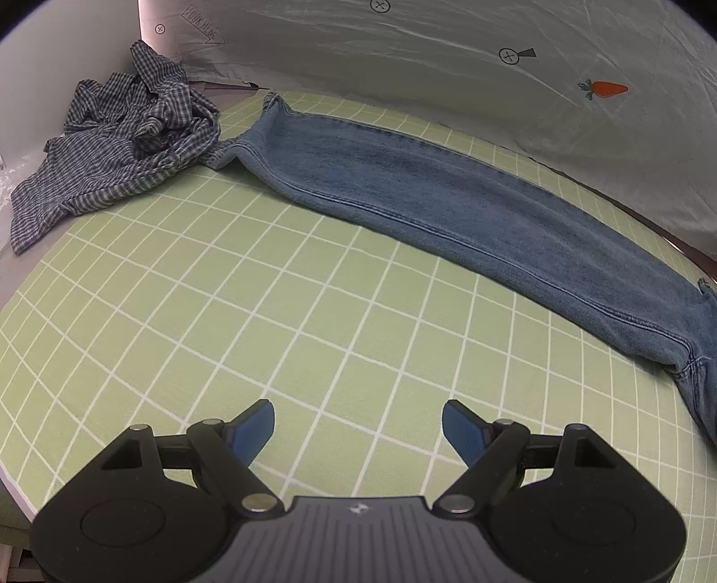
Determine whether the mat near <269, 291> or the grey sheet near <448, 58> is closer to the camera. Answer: the mat
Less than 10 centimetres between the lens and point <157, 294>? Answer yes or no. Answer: no
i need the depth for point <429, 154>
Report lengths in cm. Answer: 39.9 centimetres
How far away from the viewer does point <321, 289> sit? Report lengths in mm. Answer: 259 millimetres
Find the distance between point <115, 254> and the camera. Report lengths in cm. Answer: 26.2 centimetres
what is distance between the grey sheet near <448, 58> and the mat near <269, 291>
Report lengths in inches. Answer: 16.8 inches
